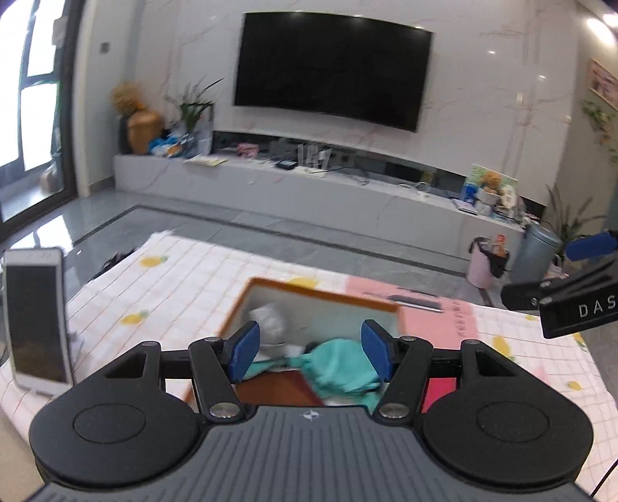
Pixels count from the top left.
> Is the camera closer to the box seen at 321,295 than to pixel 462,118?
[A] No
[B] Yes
[B] Yes
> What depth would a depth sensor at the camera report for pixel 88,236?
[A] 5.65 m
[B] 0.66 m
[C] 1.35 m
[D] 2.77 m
[C] 1.35 m
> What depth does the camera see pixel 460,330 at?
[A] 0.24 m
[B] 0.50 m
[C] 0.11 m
[B] 0.50 m
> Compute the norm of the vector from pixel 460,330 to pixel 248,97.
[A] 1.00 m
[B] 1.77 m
[B] 1.77 m
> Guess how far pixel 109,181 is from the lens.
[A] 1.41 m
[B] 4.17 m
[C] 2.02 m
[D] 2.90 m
[C] 2.02 m
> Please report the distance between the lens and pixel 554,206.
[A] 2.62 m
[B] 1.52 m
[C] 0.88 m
[B] 1.52 m
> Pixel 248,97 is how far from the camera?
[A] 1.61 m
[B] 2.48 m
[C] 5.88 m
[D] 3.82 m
[A] 1.61 m
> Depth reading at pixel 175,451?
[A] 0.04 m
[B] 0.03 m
[A] 0.04 m
